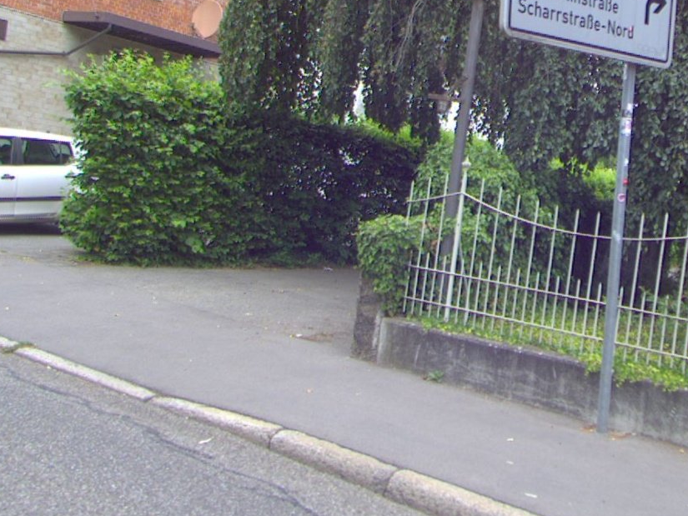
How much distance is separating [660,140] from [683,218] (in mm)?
885

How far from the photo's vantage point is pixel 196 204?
11.5 m

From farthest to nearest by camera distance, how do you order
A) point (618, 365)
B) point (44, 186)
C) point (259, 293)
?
point (44, 186) > point (259, 293) > point (618, 365)

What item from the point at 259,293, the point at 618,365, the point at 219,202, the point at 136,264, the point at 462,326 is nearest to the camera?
the point at 618,365

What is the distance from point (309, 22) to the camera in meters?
10.2

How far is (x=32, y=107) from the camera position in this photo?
1743 cm

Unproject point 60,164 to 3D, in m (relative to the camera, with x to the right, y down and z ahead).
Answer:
(-4.08, -1.35, 12.97)

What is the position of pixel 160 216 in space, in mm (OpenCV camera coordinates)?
(-2283, -524, 11086)

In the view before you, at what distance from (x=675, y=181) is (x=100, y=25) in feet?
43.2

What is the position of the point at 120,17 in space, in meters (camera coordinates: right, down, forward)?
(-4.70, -4.99, 18.59)

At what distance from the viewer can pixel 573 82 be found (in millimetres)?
8754

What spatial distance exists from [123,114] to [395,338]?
18.1ft

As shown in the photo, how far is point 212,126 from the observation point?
1157cm

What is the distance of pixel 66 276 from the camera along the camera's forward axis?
9.99 meters

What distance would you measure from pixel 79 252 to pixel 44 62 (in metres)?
7.11

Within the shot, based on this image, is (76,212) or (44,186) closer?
(76,212)

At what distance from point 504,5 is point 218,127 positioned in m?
7.95

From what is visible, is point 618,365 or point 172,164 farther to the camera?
point 172,164

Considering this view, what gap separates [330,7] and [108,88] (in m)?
3.32

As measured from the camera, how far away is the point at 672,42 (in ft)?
17.2

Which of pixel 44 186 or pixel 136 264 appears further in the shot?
pixel 44 186

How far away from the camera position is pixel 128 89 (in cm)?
1076

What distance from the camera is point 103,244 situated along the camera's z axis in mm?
11205
